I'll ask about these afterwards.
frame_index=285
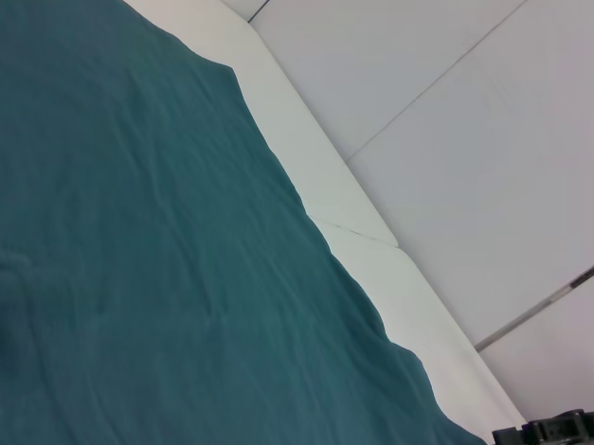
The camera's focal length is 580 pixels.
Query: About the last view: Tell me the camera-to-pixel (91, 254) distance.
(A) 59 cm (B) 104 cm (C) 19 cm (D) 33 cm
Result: D
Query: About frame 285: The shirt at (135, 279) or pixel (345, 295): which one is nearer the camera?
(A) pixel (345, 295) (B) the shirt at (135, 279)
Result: B
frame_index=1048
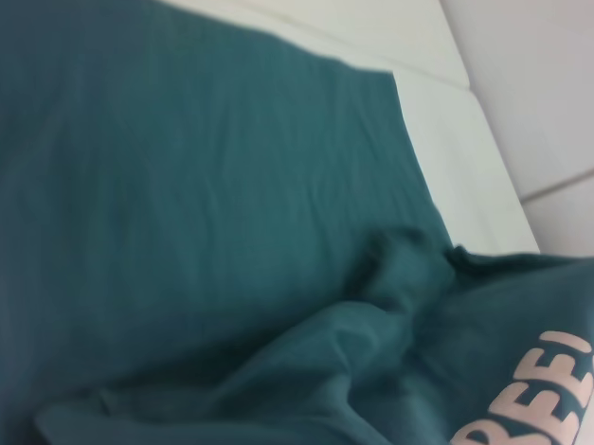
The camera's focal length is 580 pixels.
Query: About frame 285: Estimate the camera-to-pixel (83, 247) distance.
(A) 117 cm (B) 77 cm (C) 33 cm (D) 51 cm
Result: C
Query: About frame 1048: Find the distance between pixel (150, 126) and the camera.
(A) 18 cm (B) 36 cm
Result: B
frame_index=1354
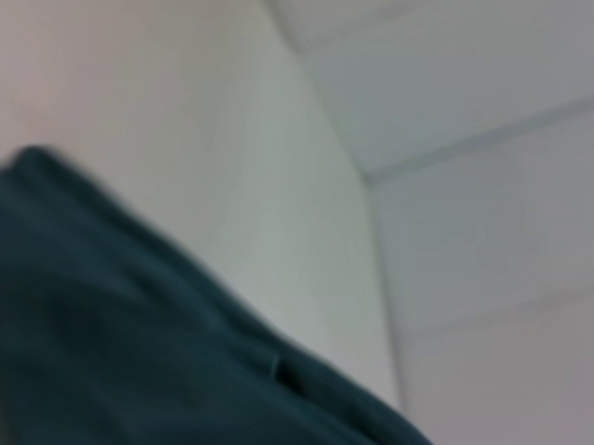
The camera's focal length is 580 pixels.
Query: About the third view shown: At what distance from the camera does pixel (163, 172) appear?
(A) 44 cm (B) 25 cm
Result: A
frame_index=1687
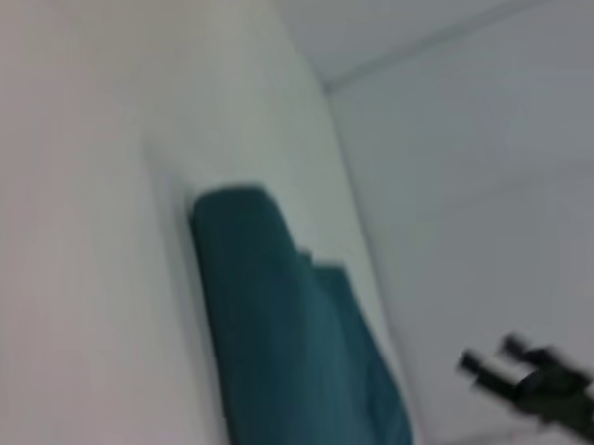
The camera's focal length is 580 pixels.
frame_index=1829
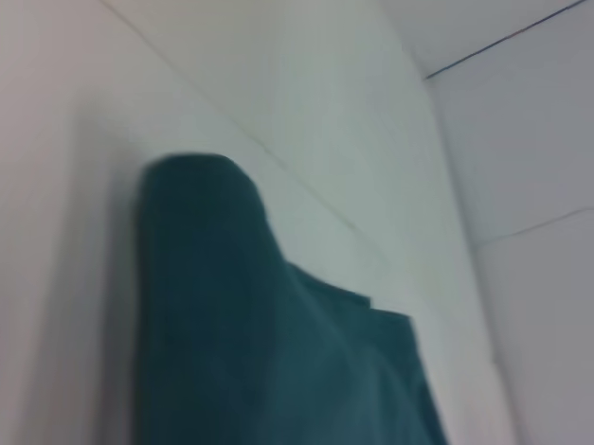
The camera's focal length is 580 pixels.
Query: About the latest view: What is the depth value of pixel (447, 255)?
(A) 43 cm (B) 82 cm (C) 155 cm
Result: B
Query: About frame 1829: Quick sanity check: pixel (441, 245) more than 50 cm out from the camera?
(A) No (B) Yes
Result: B
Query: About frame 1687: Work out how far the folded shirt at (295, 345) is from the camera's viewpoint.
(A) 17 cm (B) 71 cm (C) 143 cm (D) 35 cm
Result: D
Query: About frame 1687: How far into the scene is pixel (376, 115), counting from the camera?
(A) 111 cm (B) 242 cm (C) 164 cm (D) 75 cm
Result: A
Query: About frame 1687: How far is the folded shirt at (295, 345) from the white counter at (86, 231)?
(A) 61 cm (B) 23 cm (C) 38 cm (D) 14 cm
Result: D
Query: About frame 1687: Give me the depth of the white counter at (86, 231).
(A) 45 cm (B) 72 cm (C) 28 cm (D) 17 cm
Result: C
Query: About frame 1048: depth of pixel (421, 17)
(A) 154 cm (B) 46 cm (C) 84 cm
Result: C
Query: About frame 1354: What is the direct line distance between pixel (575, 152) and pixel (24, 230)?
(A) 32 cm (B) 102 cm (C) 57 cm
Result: B
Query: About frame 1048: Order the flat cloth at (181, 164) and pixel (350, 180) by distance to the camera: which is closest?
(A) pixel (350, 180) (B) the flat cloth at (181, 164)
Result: B
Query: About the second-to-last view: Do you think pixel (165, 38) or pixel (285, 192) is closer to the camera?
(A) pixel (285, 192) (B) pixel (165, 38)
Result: B
